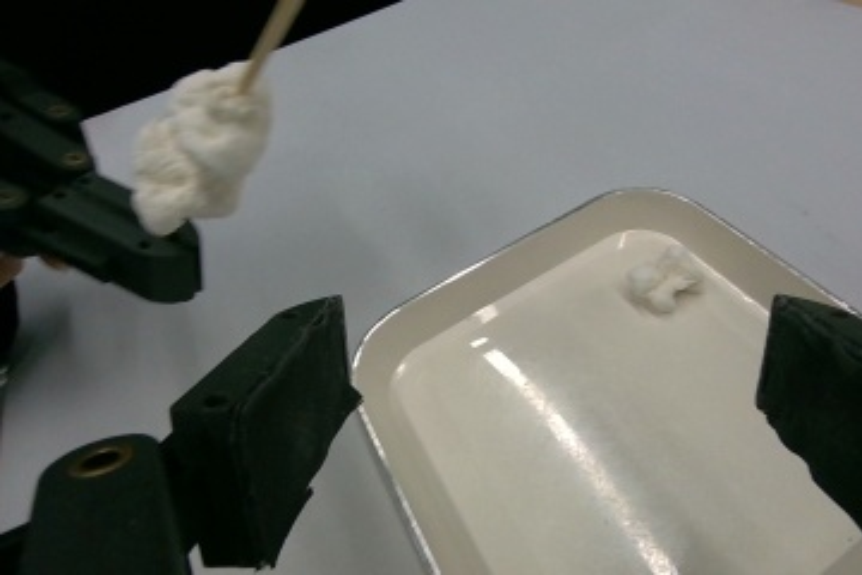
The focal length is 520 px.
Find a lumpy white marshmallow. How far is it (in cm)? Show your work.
Position in the image: (199, 149)
Endpoints: (149, 124), (248, 172)
Apparent size = sqrt((248 - 149)**2 + (172 - 124)**2) = 110 px
Physical size ~ 2.6 cm
Depth = focal length * physical size / apparent size = 520 * 2.6 / 110 = 12.3 cm
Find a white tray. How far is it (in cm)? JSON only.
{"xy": [583, 451], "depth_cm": 16.5}
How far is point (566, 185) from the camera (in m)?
0.26
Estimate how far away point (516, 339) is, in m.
0.20
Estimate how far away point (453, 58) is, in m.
0.36
